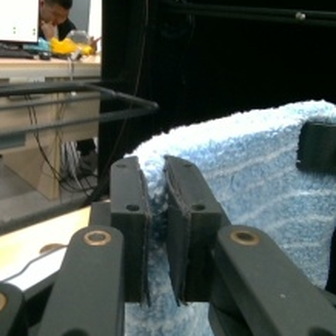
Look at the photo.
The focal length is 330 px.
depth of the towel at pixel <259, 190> 0.18m.
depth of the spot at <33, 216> 1.59m.
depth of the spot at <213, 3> 1.33m.
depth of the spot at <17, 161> 1.89m.
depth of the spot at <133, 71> 1.43m.
